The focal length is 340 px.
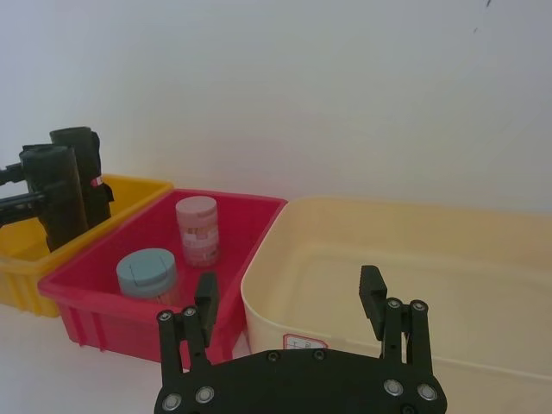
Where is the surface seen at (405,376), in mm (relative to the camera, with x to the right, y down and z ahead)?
(40, 53, 104)

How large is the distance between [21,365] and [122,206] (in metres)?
0.28

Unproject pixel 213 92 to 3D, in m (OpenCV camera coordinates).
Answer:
(-0.097, -0.173, 0.512)

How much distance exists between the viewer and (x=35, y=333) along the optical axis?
33.3 centimetres

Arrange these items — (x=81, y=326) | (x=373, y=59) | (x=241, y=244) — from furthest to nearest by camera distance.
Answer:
1. (x=241, y=244)
2. (x=373, y=59)
3. (x=81, y=326)

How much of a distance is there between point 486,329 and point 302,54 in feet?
1.28

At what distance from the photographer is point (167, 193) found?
1.582 ft

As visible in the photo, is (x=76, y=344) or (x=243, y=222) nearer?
(x=76, y=344)

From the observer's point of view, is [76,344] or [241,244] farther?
[241,244]

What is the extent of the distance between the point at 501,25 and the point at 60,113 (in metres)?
0.69

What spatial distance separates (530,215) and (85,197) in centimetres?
55.3

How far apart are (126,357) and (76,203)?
178 mm

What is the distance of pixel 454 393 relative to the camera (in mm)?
212

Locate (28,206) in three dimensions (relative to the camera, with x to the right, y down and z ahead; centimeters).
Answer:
(-24.7, -0.1, 33.3)

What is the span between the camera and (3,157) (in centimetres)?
71.2

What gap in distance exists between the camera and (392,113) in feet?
1.47

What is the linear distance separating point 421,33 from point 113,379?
0.49 m

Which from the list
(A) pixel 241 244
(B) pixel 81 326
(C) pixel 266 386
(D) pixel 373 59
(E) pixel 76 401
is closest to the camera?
(C) pixel 266 386

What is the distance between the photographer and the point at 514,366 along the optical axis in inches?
12.12

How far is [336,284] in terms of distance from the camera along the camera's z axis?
0.40 metres

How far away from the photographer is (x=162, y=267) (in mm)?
291

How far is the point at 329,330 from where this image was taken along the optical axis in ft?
1.12

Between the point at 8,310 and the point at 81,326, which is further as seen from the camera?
the point at 8,310
